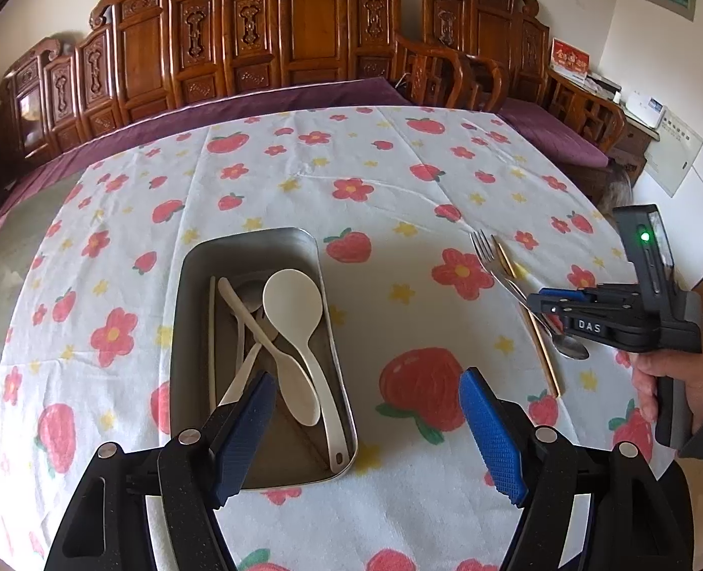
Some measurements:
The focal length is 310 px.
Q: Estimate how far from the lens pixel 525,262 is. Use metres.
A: It's roughly 0.33m from the lens.
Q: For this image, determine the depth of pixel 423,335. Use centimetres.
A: That's 27cm.
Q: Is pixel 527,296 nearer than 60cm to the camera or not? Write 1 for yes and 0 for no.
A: 1
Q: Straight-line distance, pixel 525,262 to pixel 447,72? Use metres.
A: Somewhere around 0.75m.
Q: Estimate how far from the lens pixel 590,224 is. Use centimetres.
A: About 40cm from the camera.
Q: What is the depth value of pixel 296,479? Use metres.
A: Estimated at 0.20m.
